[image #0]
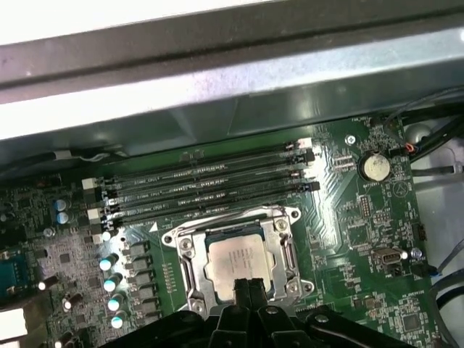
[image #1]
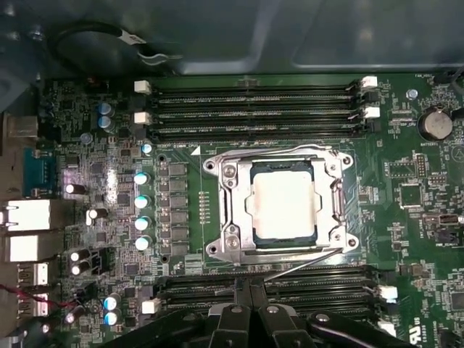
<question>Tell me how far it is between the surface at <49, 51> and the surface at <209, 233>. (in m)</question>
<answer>0.139</answer>
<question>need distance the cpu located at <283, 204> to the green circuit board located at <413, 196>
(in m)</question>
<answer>0.097</answer>
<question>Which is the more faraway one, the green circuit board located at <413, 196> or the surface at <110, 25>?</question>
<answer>green circuit board located at <413, 196></answer>
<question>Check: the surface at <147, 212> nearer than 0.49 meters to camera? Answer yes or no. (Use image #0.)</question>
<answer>yes</answer>
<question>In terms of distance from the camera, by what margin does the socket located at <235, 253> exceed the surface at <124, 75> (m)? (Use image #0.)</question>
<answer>0.145</answer>
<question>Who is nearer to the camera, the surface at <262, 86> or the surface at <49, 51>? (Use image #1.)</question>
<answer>surface at <49, 51></answer>
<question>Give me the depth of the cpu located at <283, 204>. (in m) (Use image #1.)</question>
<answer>0.189</answer>
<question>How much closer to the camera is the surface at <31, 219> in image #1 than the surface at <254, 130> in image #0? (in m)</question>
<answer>0.041</answer>
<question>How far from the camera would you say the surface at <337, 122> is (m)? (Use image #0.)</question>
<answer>0.217</answer>
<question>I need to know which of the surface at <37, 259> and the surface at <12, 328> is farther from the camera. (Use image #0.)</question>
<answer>surface at <37, 259></answer>
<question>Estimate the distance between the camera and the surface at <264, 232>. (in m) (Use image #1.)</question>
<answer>0.187</answer>
